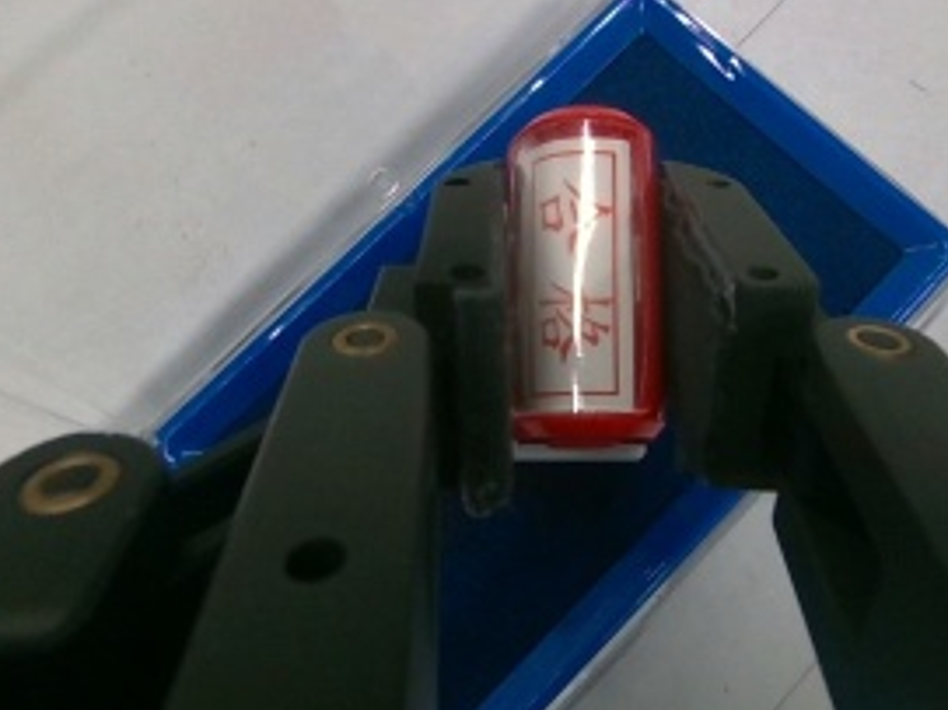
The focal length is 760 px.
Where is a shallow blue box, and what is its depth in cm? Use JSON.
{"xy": [557, 568], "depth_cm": 13.1}
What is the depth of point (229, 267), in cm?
16.0
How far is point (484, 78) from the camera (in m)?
0.166
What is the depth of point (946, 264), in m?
0.135
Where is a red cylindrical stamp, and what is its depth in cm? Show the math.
Location: (582, 166)
Edges: (582, 106), (588, 445)
Size in pixels = √((588 - 582)² + (445 - 106)²) = 339 px
Physical size ≈ 4.6 cm
Depth = focal length × physical size / size in pixels = 760 × 4.6 / 339 = 10.3 cm
